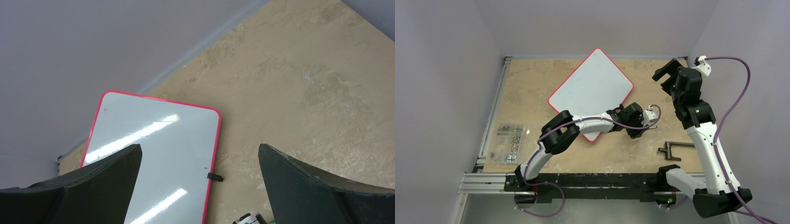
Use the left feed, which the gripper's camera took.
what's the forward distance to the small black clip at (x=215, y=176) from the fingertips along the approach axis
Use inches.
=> About 5.0 inches
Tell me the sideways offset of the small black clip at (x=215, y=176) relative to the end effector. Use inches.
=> Right: 1.3 inches
